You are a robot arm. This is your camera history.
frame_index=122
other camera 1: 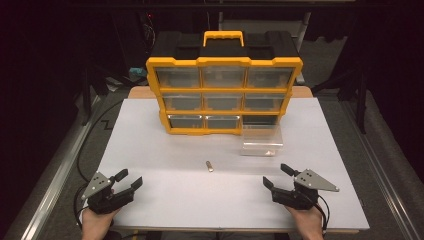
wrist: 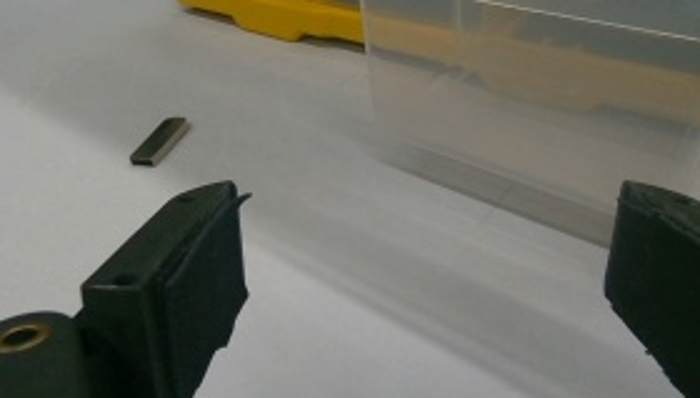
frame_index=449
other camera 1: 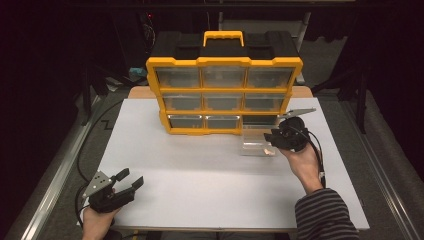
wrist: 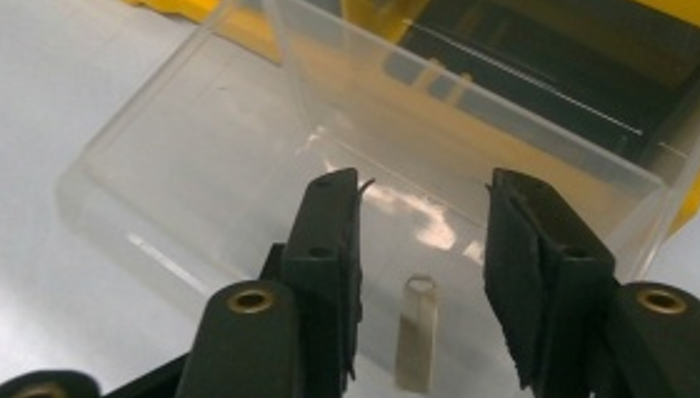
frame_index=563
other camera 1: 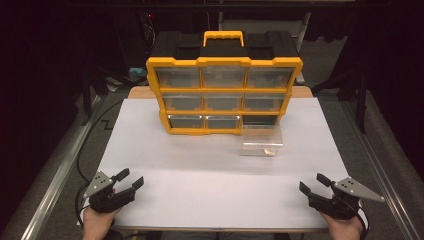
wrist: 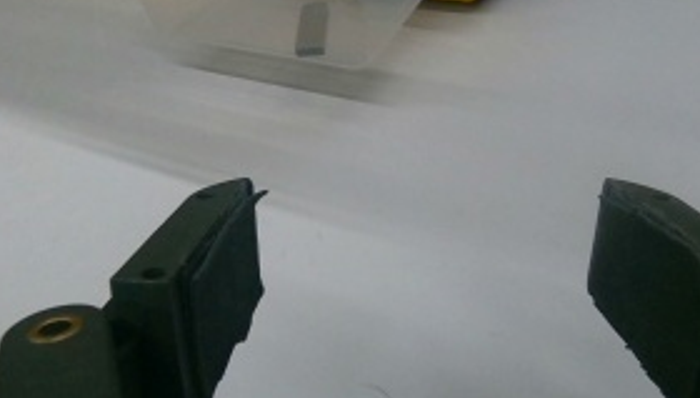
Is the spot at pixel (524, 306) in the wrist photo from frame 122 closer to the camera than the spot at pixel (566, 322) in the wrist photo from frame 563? no
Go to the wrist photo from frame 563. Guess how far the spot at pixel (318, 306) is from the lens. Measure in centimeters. 16 cm
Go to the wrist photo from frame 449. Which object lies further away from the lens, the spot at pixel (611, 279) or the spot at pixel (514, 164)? the spot at pixel (514, 164)
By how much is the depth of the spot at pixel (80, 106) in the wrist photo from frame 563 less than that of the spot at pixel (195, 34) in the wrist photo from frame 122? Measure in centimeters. 12 cm
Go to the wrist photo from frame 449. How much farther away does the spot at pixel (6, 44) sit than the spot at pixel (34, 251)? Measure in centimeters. 5 cm
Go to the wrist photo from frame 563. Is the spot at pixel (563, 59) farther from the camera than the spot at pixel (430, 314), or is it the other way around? the spot at pixel (563, 59)
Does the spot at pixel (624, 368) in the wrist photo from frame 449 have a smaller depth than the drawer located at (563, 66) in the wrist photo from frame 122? yes
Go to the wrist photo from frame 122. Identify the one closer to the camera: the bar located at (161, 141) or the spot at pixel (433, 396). the spot at pixel (433, 396)
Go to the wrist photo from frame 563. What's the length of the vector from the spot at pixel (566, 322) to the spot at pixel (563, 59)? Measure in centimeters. 14 cm
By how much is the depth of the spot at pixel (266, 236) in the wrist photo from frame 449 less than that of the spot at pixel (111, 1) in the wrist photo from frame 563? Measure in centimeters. 13 cm
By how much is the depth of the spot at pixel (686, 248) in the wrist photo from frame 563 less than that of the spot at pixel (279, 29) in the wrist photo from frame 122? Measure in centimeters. 28 cm
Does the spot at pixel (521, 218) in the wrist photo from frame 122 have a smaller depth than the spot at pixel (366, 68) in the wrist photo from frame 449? no
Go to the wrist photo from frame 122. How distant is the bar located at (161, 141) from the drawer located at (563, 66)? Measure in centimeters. 19 cm
